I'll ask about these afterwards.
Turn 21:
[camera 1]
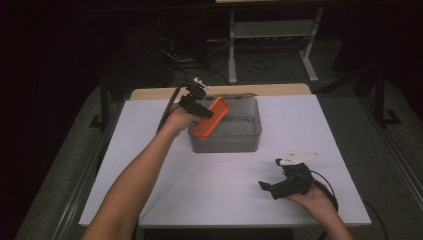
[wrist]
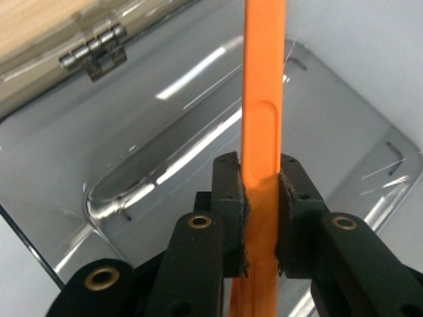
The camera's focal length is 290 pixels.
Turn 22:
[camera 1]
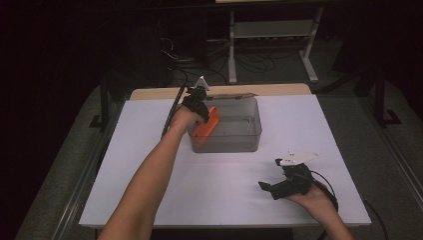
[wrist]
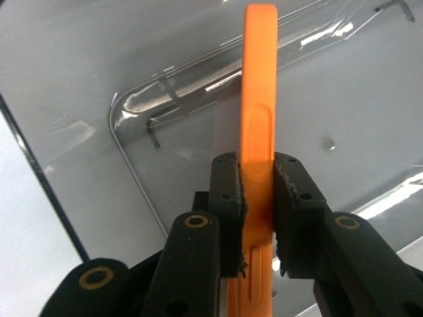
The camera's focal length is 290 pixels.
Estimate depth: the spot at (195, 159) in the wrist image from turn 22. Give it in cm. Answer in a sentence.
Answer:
The spot at (195, 159) in the wrist image from turn 22 sits about 17.3 cm away.
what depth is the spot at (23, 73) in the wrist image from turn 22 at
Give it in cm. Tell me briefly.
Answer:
Somewhere near 17.0 cm.
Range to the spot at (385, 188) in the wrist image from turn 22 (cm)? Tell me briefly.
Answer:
17.9 cm.
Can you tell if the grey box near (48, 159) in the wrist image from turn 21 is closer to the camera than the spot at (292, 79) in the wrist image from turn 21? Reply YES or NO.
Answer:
YES
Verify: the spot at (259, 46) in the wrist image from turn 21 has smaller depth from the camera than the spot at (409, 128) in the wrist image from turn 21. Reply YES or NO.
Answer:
YES
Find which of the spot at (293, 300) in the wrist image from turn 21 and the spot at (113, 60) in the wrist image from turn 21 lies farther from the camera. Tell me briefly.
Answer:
the spot at (293, 300) in the wrist image from turn 21
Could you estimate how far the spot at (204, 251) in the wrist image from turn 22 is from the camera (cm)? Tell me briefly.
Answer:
Around 6.1 cm.
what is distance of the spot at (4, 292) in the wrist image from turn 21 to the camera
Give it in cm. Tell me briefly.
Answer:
Roughly 18.3 cm.
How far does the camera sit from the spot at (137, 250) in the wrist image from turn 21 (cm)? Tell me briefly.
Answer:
Close to 19.3 cm.
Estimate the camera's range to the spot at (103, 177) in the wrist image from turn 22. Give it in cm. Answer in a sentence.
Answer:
The spot at (103, 177) in the wrist image from turn 22 sits about 17.0 cm away.
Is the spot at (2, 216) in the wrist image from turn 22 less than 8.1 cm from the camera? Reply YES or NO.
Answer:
NO
